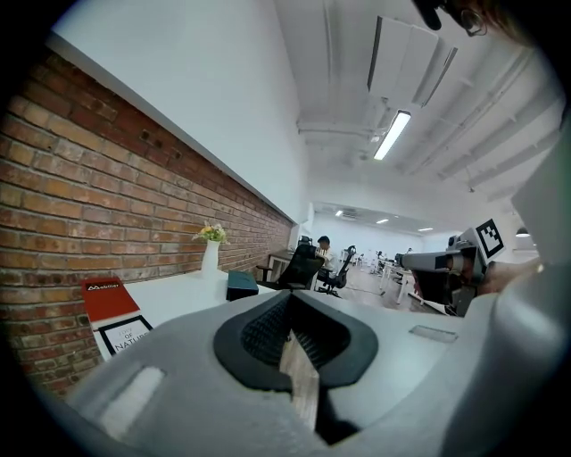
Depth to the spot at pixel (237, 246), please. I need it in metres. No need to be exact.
1.2 metres.
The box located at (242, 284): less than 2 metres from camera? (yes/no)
Yes.
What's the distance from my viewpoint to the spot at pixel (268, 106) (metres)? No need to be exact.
0.9 metres.
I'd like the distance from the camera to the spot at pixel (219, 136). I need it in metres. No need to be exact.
0.6 metres.
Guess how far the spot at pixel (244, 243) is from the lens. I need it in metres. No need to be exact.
1.3 metres.
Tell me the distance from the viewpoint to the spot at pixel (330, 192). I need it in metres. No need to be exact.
3.4 metres.
